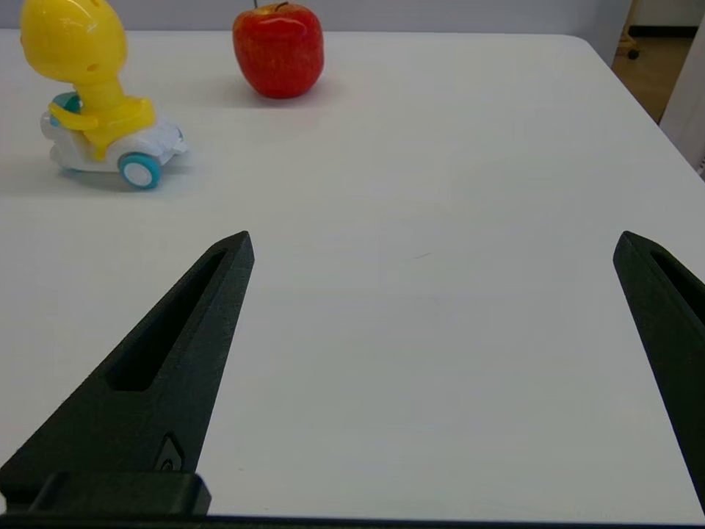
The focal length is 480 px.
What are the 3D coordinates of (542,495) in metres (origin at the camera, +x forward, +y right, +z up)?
(0.199, 0.083, -0.100)

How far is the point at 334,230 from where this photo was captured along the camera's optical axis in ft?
1.097

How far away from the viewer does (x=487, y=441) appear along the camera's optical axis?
0.218 meters

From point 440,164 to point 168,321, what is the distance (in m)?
0.327

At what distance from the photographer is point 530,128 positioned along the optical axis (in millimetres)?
432

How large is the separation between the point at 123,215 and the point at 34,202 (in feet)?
0.243

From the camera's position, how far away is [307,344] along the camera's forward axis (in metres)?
0.265

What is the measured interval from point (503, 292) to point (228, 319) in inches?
8.19

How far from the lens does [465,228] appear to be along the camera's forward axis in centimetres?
32.9

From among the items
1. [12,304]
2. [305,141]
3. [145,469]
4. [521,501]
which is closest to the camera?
[145,469]

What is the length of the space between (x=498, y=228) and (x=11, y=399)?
30.0 centimetres

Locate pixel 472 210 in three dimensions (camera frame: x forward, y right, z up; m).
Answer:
(0.345, 0.089, 0.040)

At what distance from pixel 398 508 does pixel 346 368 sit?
2.96 inches

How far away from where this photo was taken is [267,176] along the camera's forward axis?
38.5 centimetres

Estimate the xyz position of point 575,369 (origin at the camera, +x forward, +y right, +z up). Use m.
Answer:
(0.242, 0.118, -0.056)

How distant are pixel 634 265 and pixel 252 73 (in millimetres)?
425

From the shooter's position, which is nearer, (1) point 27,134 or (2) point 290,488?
(2) point 290,488

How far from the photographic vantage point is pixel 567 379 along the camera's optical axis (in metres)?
0.238

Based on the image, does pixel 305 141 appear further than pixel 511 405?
Yes

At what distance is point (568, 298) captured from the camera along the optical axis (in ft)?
0.912

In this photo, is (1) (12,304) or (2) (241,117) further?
(2) (241,117)

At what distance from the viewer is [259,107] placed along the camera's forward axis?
1.558 feet

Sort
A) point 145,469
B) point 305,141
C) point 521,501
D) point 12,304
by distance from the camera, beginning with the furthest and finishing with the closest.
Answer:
point 305,141, point 12,304, point 521,501, point 145,469
